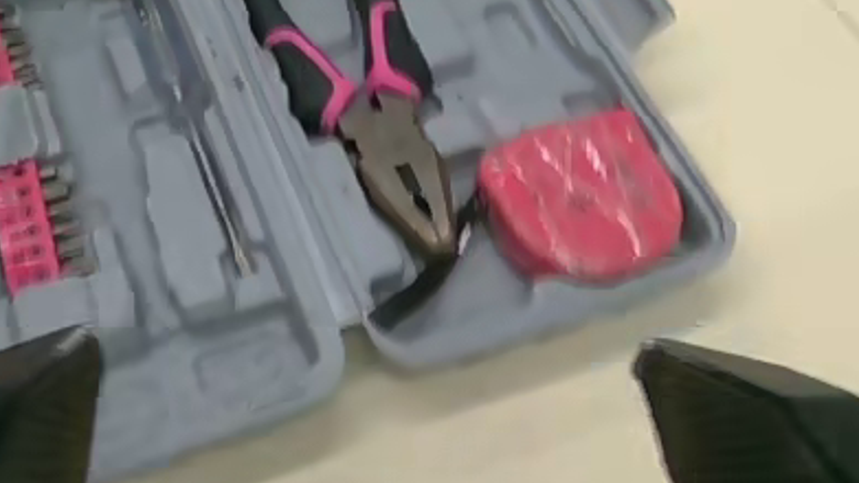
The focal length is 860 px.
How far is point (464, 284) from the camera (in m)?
0.263
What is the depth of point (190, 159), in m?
0.276
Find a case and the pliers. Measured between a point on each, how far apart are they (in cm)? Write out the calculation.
Case: pixel (218, 352), depth ≈ 25.2 cm
Pliers: pixel (400, 165), depth ≈ 27.5 cm
Gap in the image plane ≈ 8.1 cm
Depth gap = 27.5 - 25.2 = 2.3 cm
Total distance = sqrt(gap in the image plane^2 + depth gap^2) = sqrt(8.1^2 + 2.3^2) = 8.4 cm
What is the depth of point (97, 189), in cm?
27.7
